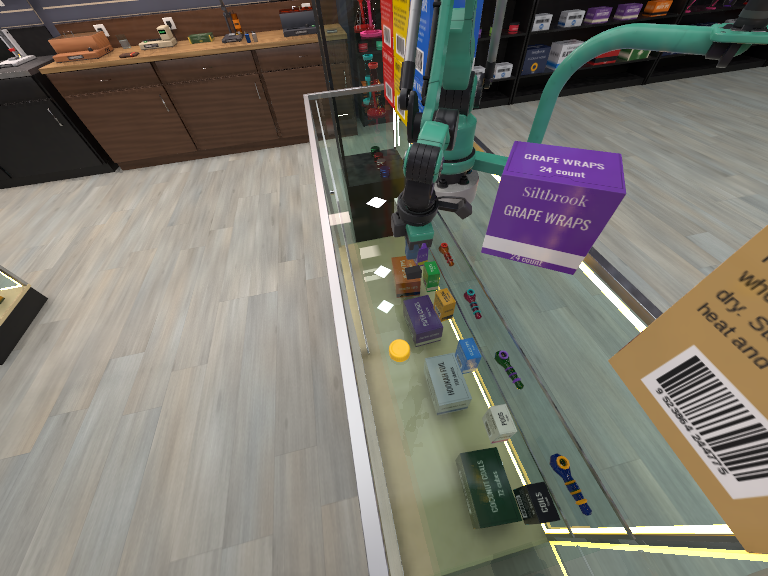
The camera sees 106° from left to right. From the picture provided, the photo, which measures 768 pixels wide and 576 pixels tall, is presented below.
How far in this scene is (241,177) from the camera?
2.84m

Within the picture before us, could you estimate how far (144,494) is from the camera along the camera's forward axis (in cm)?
117.9

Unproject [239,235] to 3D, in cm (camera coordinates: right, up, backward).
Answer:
(-112.4, 40.8, -224.9)

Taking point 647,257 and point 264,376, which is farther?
point 647,257

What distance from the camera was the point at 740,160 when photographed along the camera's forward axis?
100.24 inches

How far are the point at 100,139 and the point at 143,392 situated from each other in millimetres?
2825

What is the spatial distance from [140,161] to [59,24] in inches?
46.52

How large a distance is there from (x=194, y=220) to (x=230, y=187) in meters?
0.52

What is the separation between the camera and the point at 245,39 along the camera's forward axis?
2703 millimetres

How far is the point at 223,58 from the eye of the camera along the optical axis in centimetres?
256.6

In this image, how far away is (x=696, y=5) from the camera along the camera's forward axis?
11.852 feet

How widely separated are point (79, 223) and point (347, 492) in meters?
3.12

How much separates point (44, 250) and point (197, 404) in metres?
2.13

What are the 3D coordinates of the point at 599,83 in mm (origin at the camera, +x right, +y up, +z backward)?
(2816, 2673, -3778)

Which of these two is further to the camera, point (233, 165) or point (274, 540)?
point (233, 165)

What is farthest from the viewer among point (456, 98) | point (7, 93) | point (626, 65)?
point (626, 65)

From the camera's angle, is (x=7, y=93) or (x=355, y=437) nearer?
(x=355, y=437)

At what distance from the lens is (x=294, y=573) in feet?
3.29

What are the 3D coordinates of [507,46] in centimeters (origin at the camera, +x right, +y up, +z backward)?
(148.3, 290.0, -347.2)

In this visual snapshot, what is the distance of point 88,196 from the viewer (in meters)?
2.77

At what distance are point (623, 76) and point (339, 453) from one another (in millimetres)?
5615

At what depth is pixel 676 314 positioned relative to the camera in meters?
0.30

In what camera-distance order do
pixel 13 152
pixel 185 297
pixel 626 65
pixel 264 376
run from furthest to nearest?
pixel 626 65
pixel 13 152
pixel 185 297
pixel 264 376
